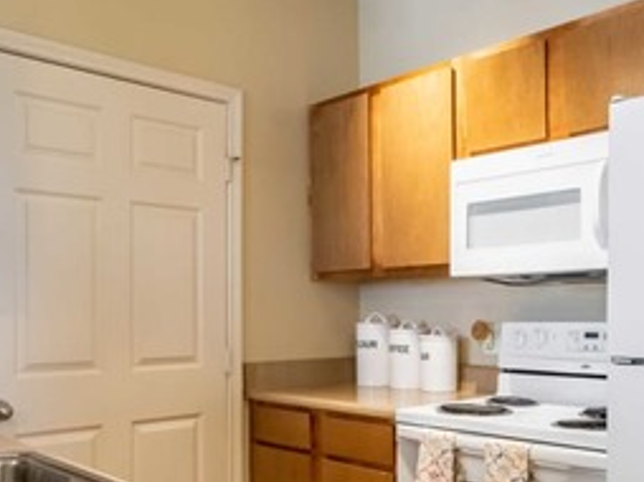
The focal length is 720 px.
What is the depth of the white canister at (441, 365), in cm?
282.8
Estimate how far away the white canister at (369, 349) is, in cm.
306.4
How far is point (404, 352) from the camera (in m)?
2.938
